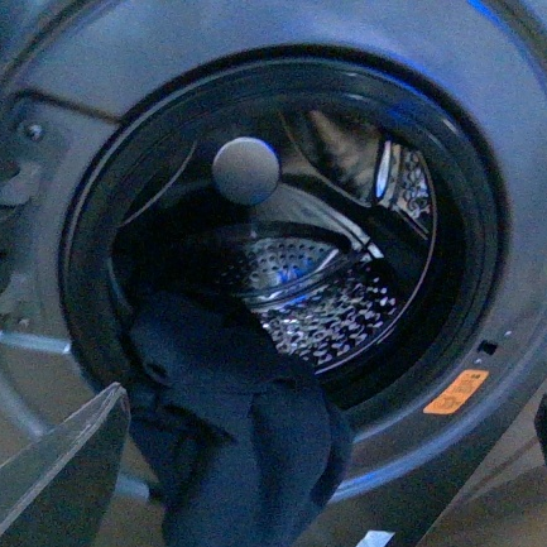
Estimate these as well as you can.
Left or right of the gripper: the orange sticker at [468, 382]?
right
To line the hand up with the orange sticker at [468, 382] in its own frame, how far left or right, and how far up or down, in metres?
0.175 right, 0.244 down
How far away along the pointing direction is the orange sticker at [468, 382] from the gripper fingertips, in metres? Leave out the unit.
0.318
